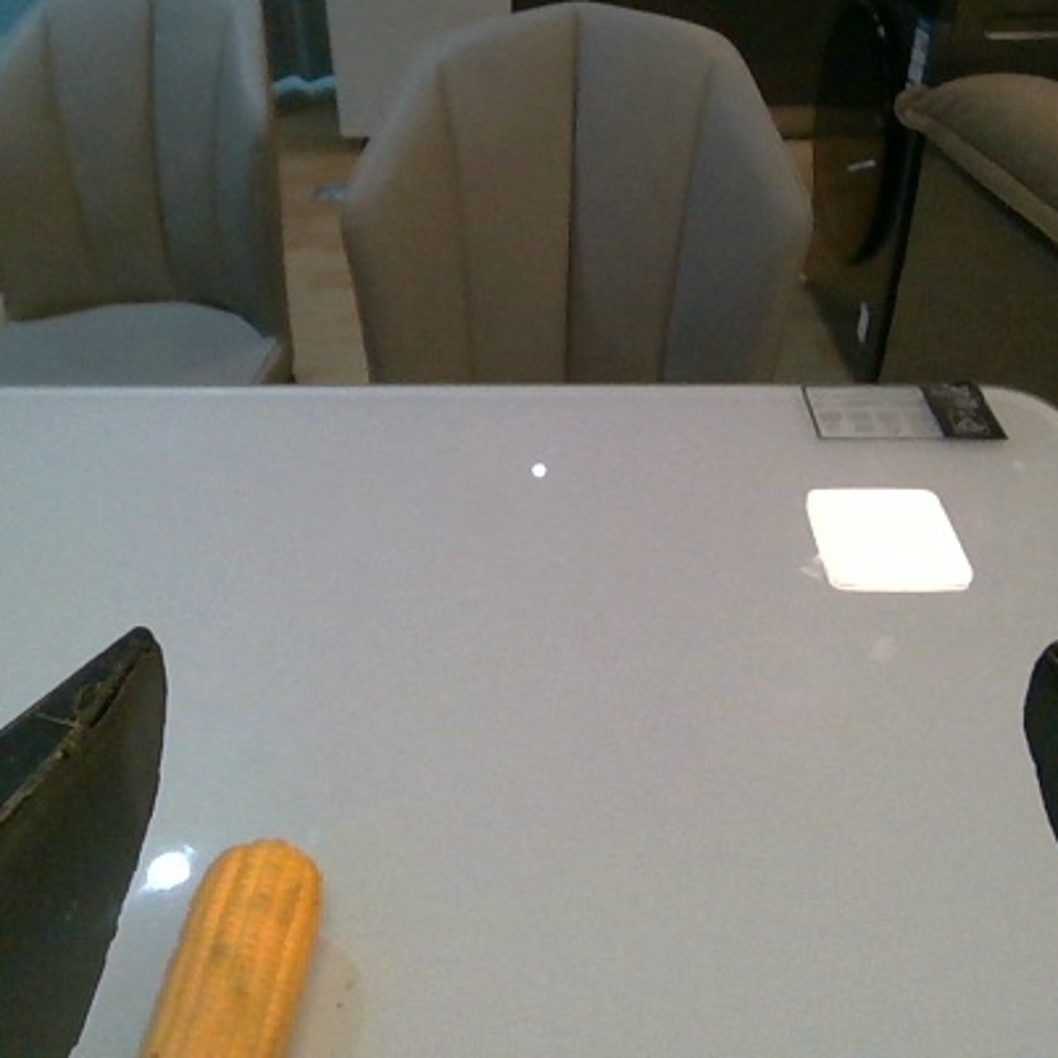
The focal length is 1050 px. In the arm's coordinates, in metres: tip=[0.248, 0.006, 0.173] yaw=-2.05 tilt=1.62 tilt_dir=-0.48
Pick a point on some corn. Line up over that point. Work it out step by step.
Corn: at (230, 993)
Going straight down, the gripper lands: below the image
Gap right in the image ≈ -0.115 m
Gap up in the image ≈ 0.158 m
Image right, in the arm's axes = (cos(yaw), sin(yaw)) = (cos(-2.05), sin(-2.05)) = (-0.461, -0.887)
Image up, in the arm's axes = (-sin(yaw), cos(yaw)) = (0.887, -0.461)
Move = gap right × image right + gap up × image up = -0.115 × (-0.461, -0.887) + 0.158 × (0.887, -0.461) = (0.193, 0.029) m
Target = tip + move = (0.248, 0.006) + (0.193, 0.029) = (0.441, 0.035) m
Length of the move = √(0.193² + 0.029²) = 0.195 m
Lined up before the move (within 0.02 m)? 0.195 ≥ 0.02, so no
